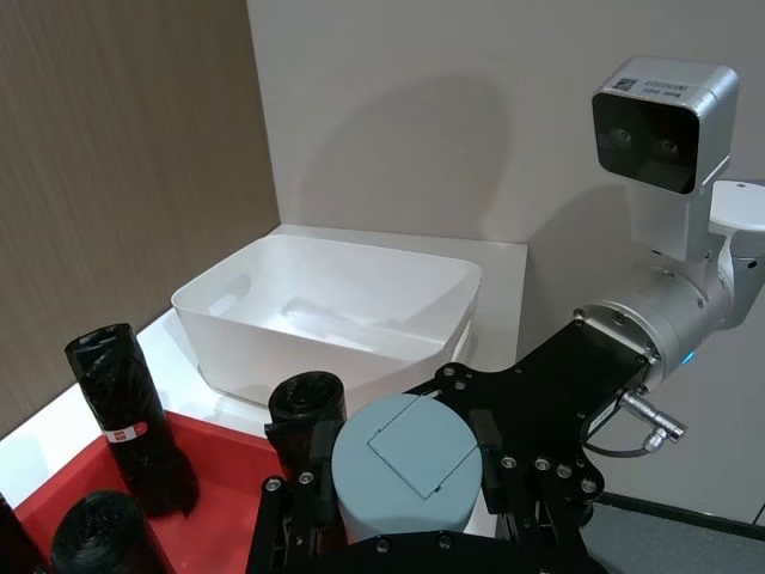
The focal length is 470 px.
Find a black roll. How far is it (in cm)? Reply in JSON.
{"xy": [108, 361], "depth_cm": 33.0}
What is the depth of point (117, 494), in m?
0.225
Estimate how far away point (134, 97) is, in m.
0.589
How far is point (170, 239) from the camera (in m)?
0.678
